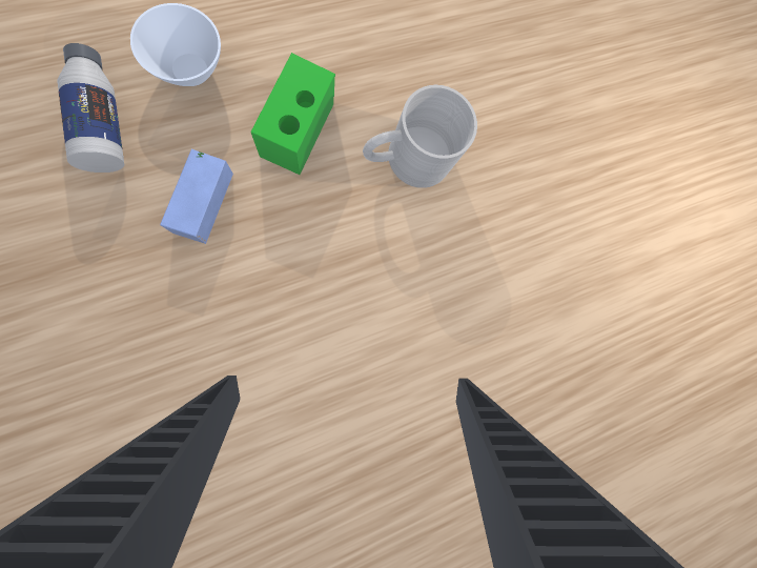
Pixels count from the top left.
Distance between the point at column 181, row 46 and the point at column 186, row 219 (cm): 20.3 centimetres
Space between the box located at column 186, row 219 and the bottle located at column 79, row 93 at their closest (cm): 6.1 centimetres
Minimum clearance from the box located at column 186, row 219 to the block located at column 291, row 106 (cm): 3.4 centimetres
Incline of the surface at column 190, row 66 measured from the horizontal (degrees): 0 degrees
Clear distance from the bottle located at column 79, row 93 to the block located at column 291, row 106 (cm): 12.9 centimetres
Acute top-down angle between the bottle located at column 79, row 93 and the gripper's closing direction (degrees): 78 degrees
